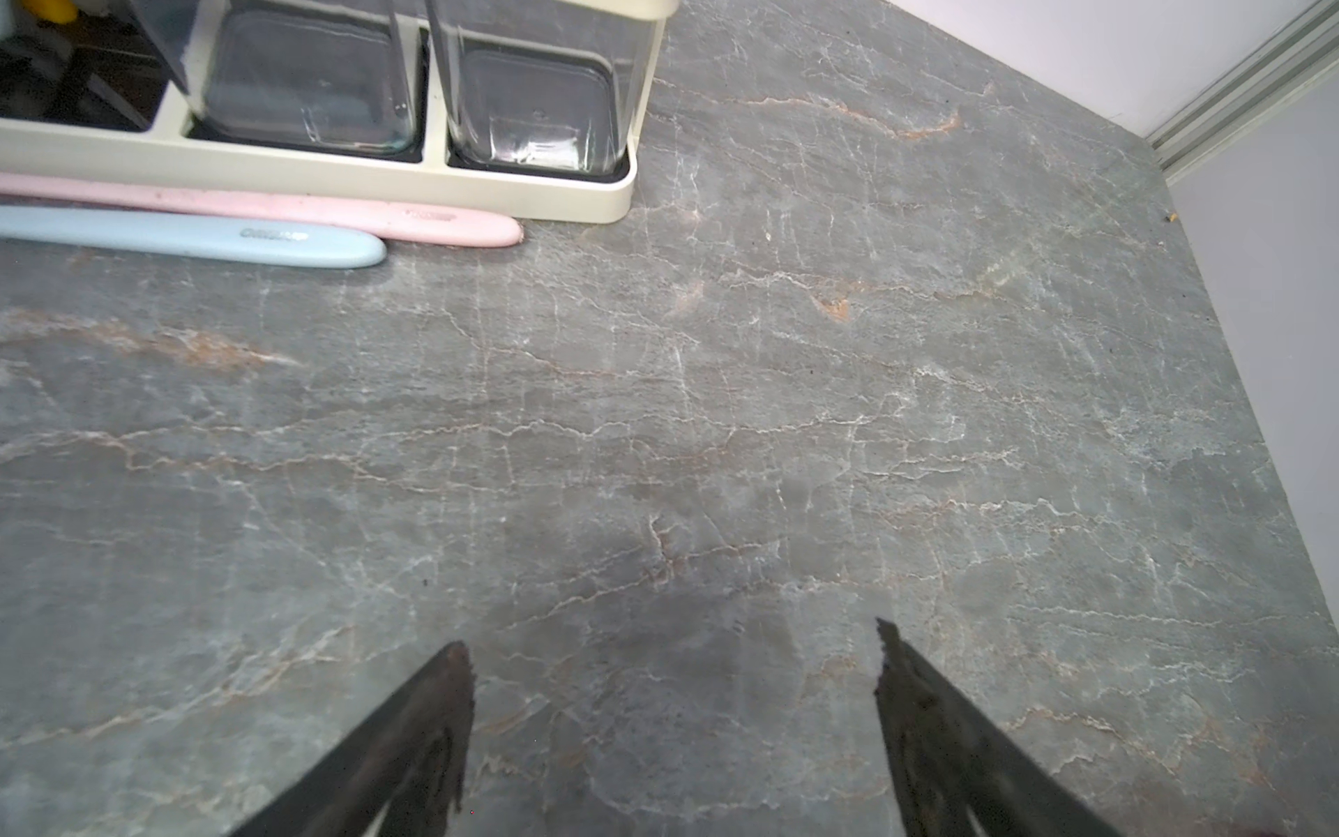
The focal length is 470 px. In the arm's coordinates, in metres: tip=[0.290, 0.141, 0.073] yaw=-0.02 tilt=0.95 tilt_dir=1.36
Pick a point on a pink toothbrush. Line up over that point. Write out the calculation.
Pink toothbrush: pixel (406, 222)
Going straight down, the gripper lands at: (625, 667)
Error right in the picture: about -0.093 m
Error up in the picture: about 0.137 m
Picture right, in the arm's axes = (cos(yaw), sin(yaw)) = (cos(-0.02), sin(-0.02)) = (1.000, -0.020)
Picture up, in the arm's axes = (-sin(yaw), cos(yaw)) = (0.020, 1.000)
Move = error right * picture right + error up * picture up = -0.093 * (1.000, -0.020) + 0.137 * (0.020, 1.000) = (-0.090, 0.139) m
New position = tip + move = (0.290, 0.141) + (-0.090, 0.139) = (0.200, 0.280) m
Length of the move = sqrt((-0.090)^2 + 0.139^2) = 0.166 m
Lined up before moving (within 0.02 m)? 0.166 >= 0.02, so no
